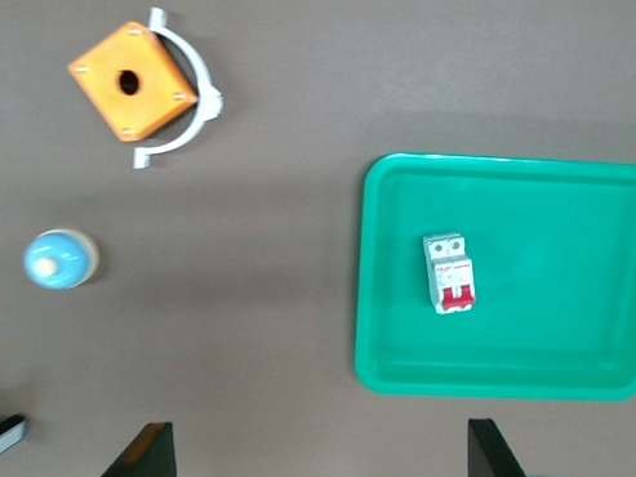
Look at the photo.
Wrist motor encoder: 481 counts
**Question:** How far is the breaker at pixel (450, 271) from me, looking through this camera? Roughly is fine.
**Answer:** About 0.47 meters

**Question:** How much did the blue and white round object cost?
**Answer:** The photo doesn't show what it cost.

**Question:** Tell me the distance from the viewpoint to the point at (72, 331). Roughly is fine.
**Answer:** About 0.58 meters

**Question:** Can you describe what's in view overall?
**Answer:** A grey surface is seen from above, with a green tray on the right holding a small white device with red levers. On the left are an orange square block next to a white curved piece, and a round blue and white object below them. Two dark gripper fingers show at the bottom edge, and part of another object is cut off at the lower left.

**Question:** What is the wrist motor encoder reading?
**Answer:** 481 counts

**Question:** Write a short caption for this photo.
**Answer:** Tabletop parts seen from a robot gripper

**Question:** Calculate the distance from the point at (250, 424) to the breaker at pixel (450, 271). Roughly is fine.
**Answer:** About 0.31 meters

